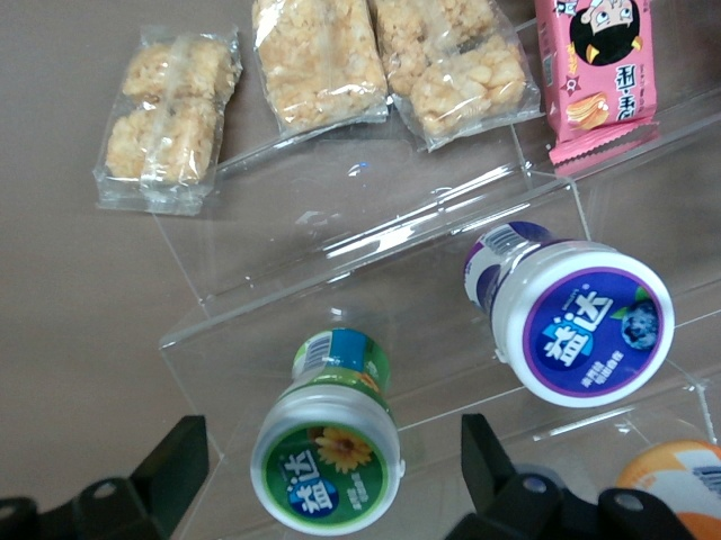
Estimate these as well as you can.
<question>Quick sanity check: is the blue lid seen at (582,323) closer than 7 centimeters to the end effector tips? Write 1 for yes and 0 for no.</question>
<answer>0</answer>
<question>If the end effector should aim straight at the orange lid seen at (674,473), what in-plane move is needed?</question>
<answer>12.2 centimeters right and 2.1 centimeters down</answer>
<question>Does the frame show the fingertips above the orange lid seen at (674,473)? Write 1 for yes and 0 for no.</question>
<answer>1</answer>
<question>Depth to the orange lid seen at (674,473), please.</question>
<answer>15.7 centimeters</answer>
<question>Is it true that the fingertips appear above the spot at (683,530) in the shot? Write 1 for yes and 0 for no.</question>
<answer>1</answer>
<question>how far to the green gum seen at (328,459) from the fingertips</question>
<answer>1.4 centimeters</answer>
